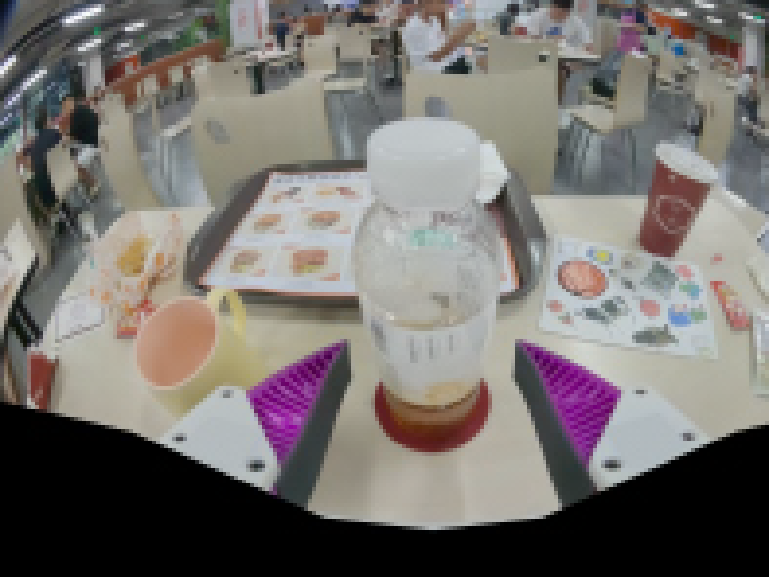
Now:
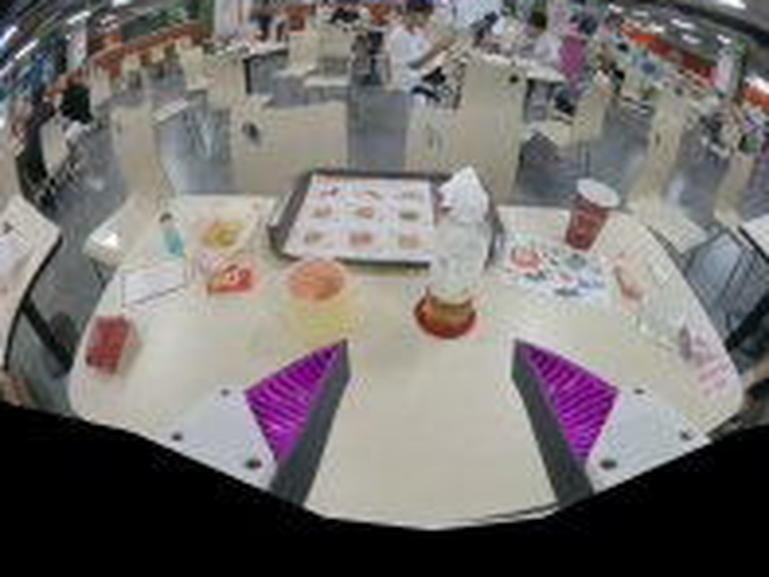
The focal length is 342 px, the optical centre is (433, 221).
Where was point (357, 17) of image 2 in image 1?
[375, 20]
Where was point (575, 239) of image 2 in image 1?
[656, 241]
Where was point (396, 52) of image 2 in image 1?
[413, 44]
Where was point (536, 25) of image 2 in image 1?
[560, 5]
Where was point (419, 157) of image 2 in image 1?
hidden
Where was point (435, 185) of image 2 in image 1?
hidden
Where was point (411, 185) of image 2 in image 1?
hidden
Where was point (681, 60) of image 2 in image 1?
[707, 43]
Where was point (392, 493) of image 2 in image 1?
out of view
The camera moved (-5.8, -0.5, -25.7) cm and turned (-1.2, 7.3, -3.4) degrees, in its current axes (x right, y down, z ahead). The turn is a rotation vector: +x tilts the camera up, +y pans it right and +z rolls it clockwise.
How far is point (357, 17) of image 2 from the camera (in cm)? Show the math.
Same point in image 1: (375, 20)
Lens distortion: too large to triangulate
Depth ≈ 392.8 cm
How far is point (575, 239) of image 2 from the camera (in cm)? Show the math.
Same point in image 1: (656, 241)
Lens distortion: too large to triangulate
Depth ≈ 64.9 cm
